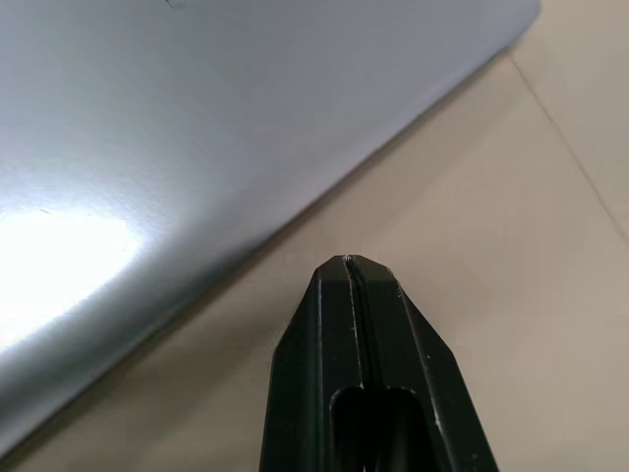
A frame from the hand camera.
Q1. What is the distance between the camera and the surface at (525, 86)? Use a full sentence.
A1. The surface at (525, 86) appears at a camera distance of 14.2 centimetres.

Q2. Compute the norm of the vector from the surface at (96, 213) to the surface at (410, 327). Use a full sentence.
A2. Between the surface at (96, 213) and the surface at (410, 327), the distance is 6.4 centimetres.

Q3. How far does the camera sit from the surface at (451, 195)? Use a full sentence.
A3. As far as I can tell, the surface at (451, 195) is 11.8 centimetres from the camera.

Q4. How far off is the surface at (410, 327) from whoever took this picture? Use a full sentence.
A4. The camera depth at the surface at (410, 327) is 6.8 centimetres.

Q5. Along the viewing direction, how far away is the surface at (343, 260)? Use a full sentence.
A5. Looking through the camera, the surface at (343, 260) is about 8.4 centimetres away.

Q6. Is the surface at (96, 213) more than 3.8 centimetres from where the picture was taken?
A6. yep

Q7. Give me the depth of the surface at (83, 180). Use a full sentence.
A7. Seen from the camera, the surface at (83, 180) lies at a depth of 7.5 centimetres.

